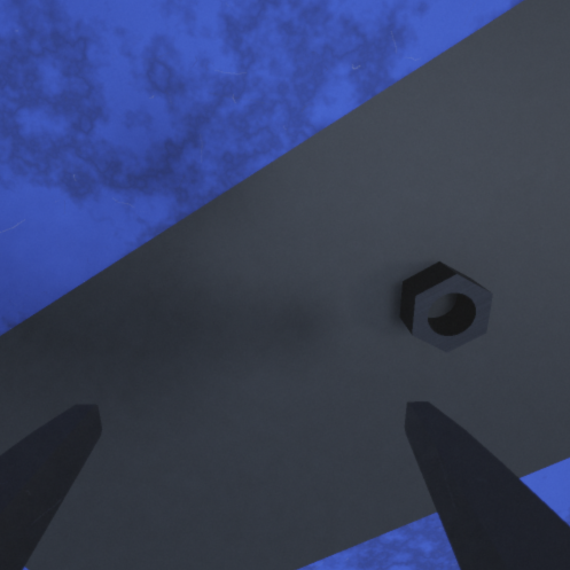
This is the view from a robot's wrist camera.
**Would a 10 cm advance of the TCP along its approach vector fall short of the nut?**
nope

**Would a 20 cm advance of the TCP along its approach vector fall short of the spot at pixel (168, 375)?**
nope

**what's the side-to-side gap from the fingers to the spot at pixel (168, 375)
(Unit: centimetres) Tell me briefly.**
About 6 cm left, I think.

**Based on this wrist cam shot, is the nut left of where the TCP is now?**
nope

